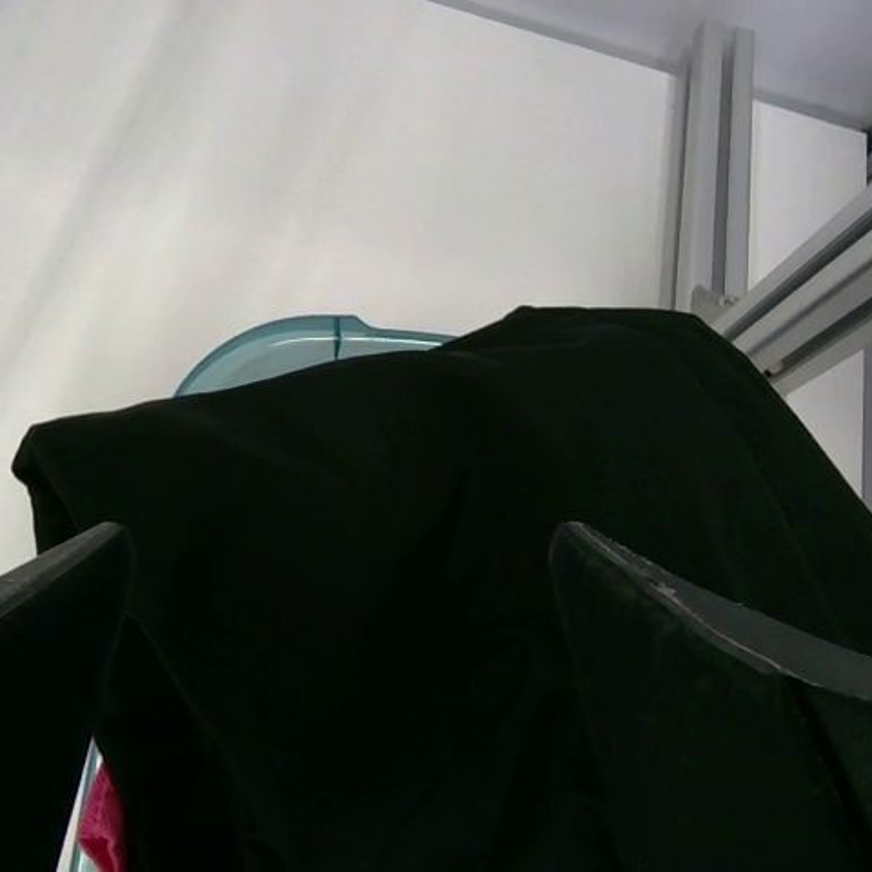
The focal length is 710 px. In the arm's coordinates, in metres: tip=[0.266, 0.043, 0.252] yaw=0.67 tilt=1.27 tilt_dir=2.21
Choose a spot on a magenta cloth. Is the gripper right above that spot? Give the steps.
Magenta cloth: pixel (100, 822)
Where the gripper would land: (323, 588)
Gap right in the image: about -0.069 m
Gap up in the image: about -0.066 m
Image right, in the arm's axes = (cos(yaw), sin(yaw)) = (cos(0.67), sin(0.67)) = (0.784, 0.621)
Image up, in the arm's axes = (-sin(yaw), cos(yaw)) = (-0.621, 0.784)
Move = gap right * image right + gap up * image up = -0.069 * (0.784, 0.621) + (-0.066) * (-0.621, 0.784) = (-0.013, -0.095) m
Target = tip + move = (0.266, 0.043) + (-0.013, -0.095) = (0.253, -0.052) m
Length of the move = sqrt((-0.013)^2 + (-0.095)^2) = 0.096 m
Lined up (within 0.02 m)? 0.096 >= 0.02, so no
